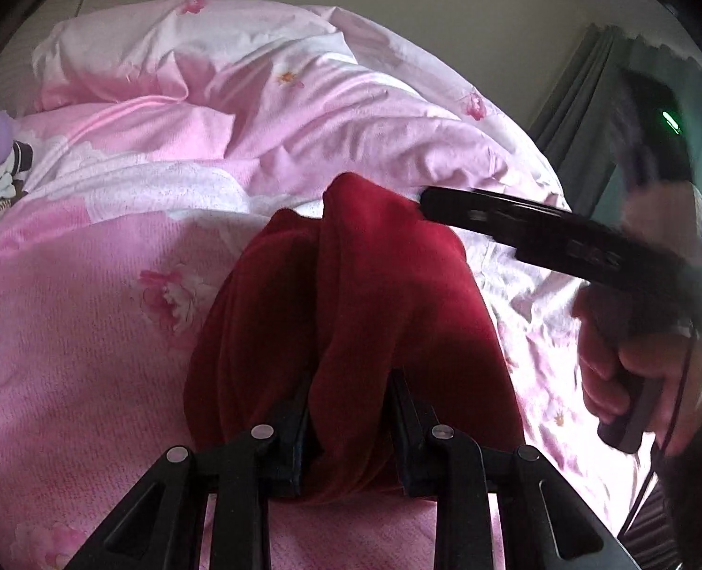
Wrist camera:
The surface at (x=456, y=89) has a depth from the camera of 44.2 centimeters.
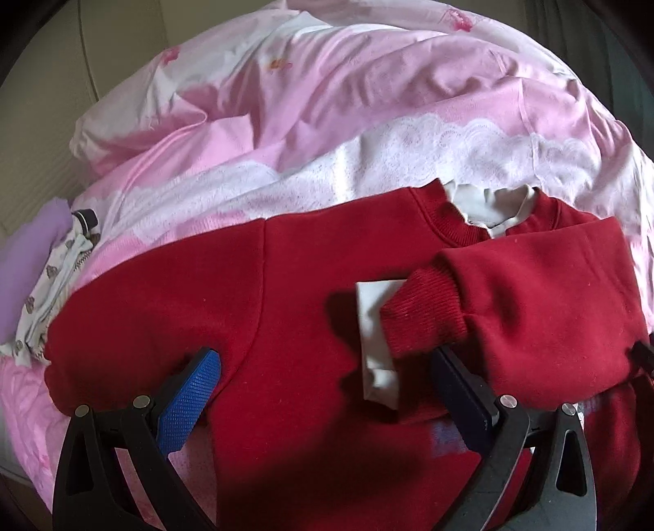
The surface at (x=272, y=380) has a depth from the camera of 11.2 centimeters.
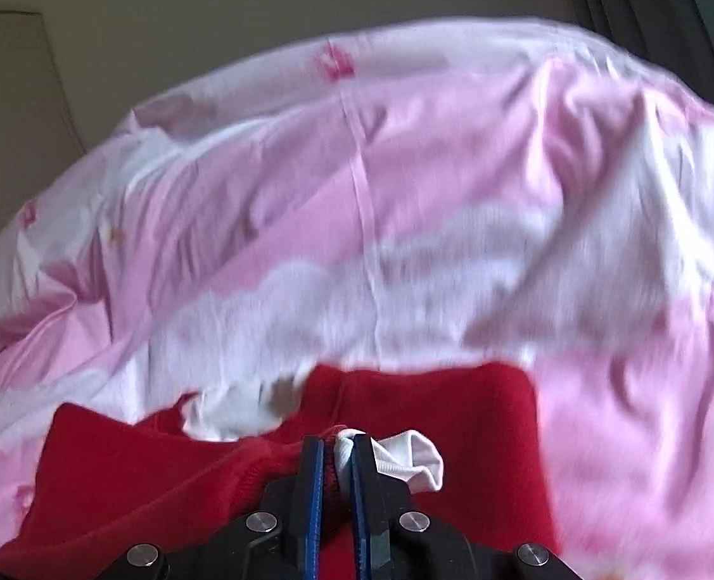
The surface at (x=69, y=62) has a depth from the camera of 161.4 centimeters.
